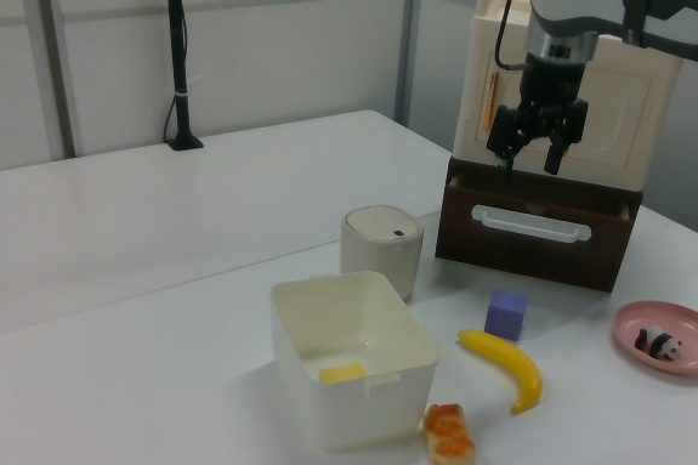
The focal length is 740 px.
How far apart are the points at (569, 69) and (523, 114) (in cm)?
7.7
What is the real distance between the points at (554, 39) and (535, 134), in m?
0.126
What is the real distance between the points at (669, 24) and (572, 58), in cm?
22.6
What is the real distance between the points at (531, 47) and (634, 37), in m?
0.220
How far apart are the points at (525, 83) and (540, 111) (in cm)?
4.2
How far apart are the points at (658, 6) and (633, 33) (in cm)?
3.4
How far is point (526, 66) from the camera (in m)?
0.939
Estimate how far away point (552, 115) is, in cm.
97.4
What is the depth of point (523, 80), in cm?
94.6
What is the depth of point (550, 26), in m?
0.776
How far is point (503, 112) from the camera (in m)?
0.943
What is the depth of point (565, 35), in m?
0.777
